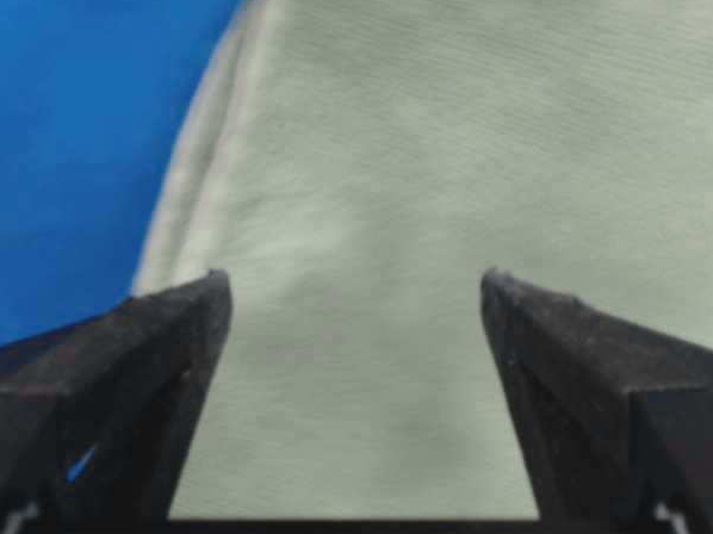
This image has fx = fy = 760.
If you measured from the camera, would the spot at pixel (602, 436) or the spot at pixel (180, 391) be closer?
The spot at pixel (602, 436).
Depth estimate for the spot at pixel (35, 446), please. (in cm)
9 centimeters.
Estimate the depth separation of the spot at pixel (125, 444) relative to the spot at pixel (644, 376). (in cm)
3 centimeters.
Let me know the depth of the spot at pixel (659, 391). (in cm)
9 centimeters.
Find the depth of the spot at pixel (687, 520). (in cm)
9 centimeters.
